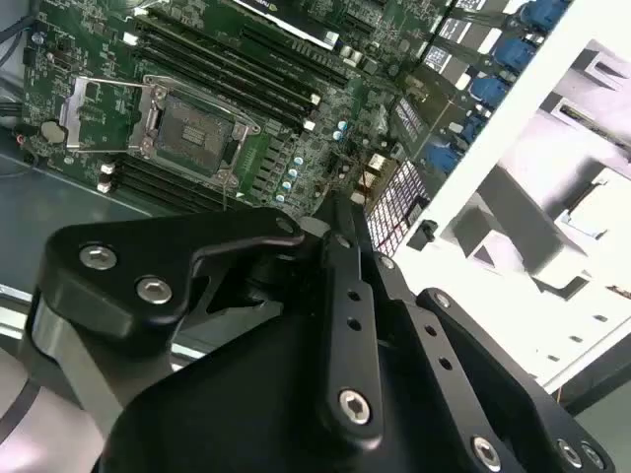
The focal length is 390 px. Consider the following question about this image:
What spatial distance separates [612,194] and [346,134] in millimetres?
253

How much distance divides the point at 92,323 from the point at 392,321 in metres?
0.07

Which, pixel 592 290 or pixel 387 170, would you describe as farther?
pixel 592 290

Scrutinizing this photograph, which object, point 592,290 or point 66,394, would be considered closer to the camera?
point 66,394

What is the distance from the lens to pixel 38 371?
0.08 metres

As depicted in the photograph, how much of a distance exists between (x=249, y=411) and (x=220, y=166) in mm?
316

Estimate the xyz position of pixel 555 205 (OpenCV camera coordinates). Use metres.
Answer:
(0.237, -0.028, 0.379)

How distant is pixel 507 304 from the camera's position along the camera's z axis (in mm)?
456

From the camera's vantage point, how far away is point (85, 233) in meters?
0.08

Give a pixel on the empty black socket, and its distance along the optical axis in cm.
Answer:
[192, 122], 33.4 cm

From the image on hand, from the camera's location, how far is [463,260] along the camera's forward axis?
426mm

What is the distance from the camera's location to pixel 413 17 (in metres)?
0.29

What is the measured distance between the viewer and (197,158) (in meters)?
0.35

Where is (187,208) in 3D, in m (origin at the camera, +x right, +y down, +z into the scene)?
(-0.123, -0.025, 0.381)

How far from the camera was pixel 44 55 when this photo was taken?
1.026ft

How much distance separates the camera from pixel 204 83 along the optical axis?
1.043 feet

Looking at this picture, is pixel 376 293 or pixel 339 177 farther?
pixel 339 177

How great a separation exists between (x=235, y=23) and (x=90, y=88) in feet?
0.45
